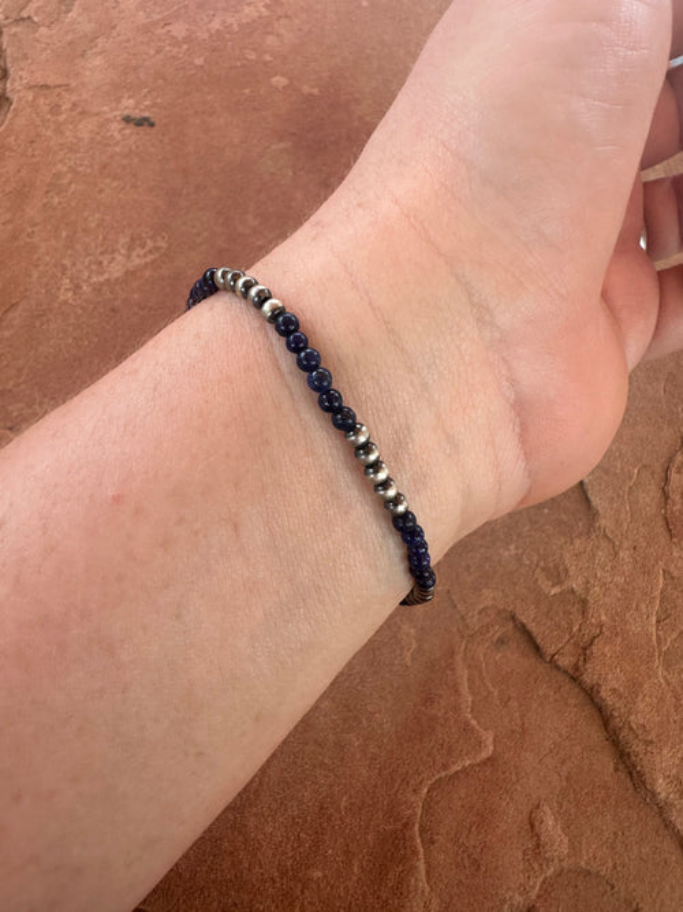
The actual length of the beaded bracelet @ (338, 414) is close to 6 cm.
